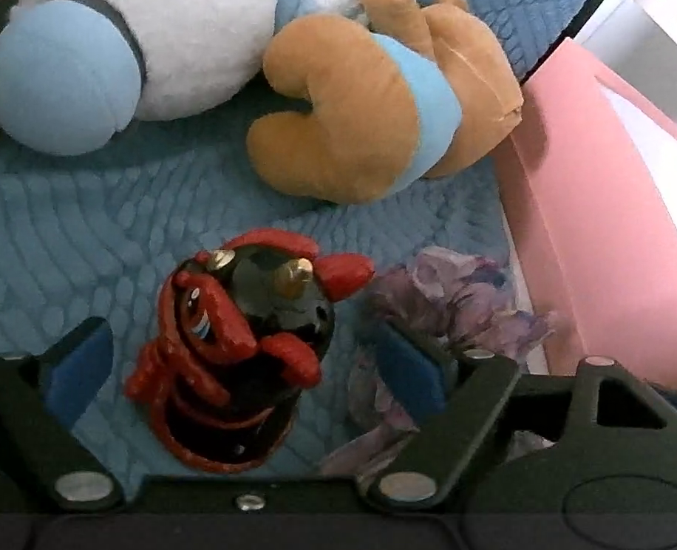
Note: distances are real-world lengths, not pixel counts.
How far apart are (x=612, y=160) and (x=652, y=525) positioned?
1.202ft

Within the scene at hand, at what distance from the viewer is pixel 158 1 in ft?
0.686

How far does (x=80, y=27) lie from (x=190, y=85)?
0.065 metres

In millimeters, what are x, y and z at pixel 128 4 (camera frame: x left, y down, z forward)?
(87, -114, 203)

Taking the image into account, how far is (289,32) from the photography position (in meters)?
0.242

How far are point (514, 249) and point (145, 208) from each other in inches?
11.57

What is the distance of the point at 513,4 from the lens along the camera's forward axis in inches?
15.62

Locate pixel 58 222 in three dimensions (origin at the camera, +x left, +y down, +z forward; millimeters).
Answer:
(124, -21, 225)

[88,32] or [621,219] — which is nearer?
[88,32]

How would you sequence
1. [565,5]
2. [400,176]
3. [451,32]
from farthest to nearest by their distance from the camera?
[565,5] > [451,32] > [400,176]

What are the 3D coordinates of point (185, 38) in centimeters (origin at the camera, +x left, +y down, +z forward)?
(6.6, -10.4, 22.3)

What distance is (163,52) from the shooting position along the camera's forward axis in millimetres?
221

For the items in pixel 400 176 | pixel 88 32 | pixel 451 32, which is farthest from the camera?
pixel 451 32

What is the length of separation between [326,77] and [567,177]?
0.241 metres

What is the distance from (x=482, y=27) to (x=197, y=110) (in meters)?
0.204

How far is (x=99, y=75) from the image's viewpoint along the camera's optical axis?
19.7cm

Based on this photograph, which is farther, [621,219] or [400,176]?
[621,219]

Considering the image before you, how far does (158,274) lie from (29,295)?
0.200ft

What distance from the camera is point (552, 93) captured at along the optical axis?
42.5 cm

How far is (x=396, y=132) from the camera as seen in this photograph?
253 millimetres

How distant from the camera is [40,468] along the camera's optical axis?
0.062 metres

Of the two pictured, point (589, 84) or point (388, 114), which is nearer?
point (388, 114)

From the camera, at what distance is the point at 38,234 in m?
0.217
